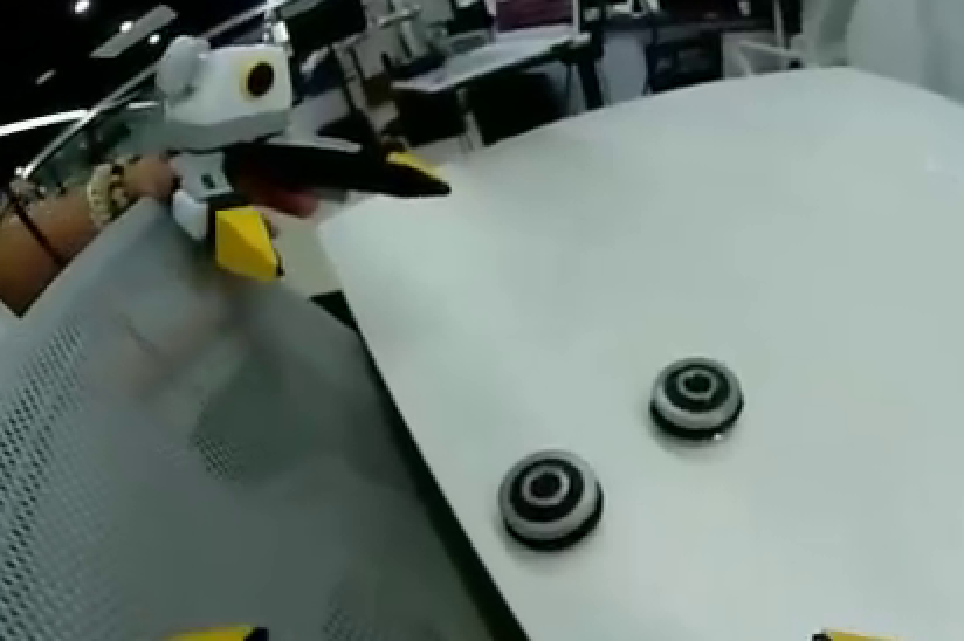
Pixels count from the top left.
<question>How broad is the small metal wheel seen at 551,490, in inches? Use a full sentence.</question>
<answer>The width of the small metal wheel seen at 551,490 is 1.6 inches.</answer>
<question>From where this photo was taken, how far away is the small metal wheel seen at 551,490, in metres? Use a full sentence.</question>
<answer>Relative to the camera, the small metal wheel seen at 551,490 sits at a depth of 0.202 metres.</answer>
